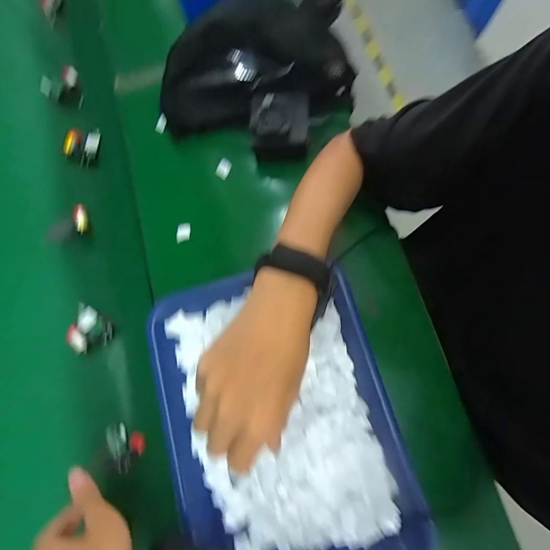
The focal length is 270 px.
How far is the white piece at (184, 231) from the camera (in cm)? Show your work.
Edge pixels: (183, 223), (183, 242)
Real size ≈ 2.8 cm
Apparent size = 242 − 223 = 19 px
Distance from the camera = focal length × real size ÷ apparent size = 270 × 2.8 ÷ 19 = 39.8 cm
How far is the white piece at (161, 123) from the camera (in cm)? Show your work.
Edge pixels: (164, 114), (158, 133)
Real size ≈ 3.0 cm
Apparent size = √((164 − 158)² + (133 − 114)²) = 20 px
Distance from the camera = focal length × real size ÷ apparent size = 270 × 3.0 ÷ 20 = 40.5 cm
